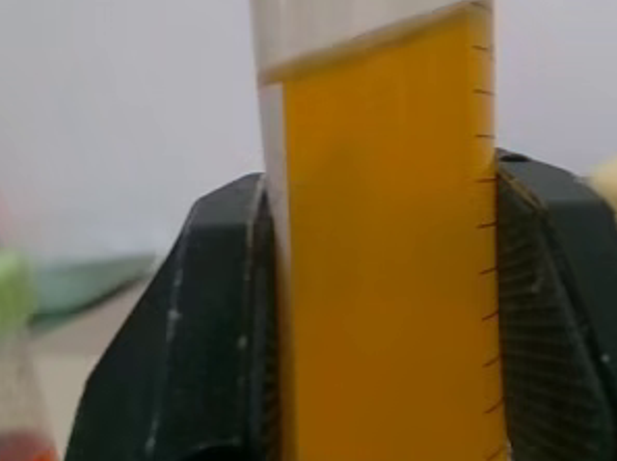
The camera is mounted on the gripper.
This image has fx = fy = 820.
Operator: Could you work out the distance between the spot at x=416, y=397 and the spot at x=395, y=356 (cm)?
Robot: 0.5 centimeters
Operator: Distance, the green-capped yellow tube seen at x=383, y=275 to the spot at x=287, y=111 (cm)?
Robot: 1.8 centimeters
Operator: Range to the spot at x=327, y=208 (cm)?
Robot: 7.8 centimeters
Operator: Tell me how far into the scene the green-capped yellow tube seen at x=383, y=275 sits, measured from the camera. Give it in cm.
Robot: 7.8 centimeters
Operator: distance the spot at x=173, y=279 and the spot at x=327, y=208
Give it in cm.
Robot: 1.6 centimeters
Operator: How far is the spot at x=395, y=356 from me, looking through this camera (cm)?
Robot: 7.9 centimeters
